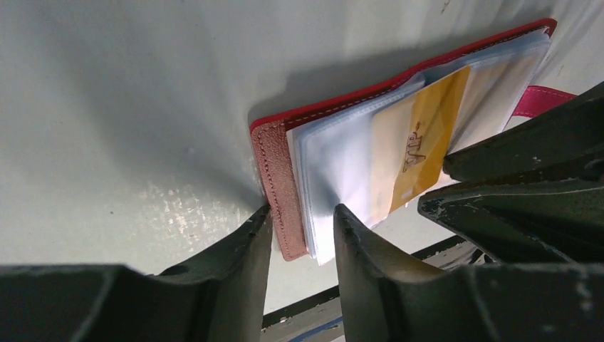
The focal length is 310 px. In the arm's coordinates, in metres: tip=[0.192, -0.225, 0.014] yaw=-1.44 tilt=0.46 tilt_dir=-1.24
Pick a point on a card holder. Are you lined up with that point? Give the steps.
Card holder: pixel (269, 128)
Spot straight below the gripper: (300, 210)
Error right in the image ≈ -0.010 m
Error up in the image ≈ 0.050 m
Image right, in the arm's axes = (cos(yaw), sin(yaw)) = (cos(-1.44), sin(-1.44)) = (0.130, -0.991)
Image up, in the arm's axes = (-sin(yaw), cos(yaw)) = (0.991, 0.130)
Move = error right × image right + error up × image up = -0.010 × (0.130, -0.991) + 0.050 × (0.991, 0.130) = (0.048, 0.016) m
Target = tip + move = (0.192, -0.225) + (0.048, 0.016) = (0.240, -0.209) m
Distance to move = √(0.048² + 0.016²) = 0.051 m
Lined up (within 0.02 m)? 0.051 ≥ 0.02, so no
